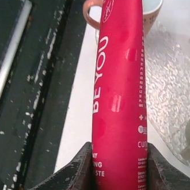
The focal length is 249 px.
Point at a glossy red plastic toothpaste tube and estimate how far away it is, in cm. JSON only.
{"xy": [119, 86], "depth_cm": 11.2}
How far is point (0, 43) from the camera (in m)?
0.349
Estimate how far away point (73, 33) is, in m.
0.389
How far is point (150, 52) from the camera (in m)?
0.389
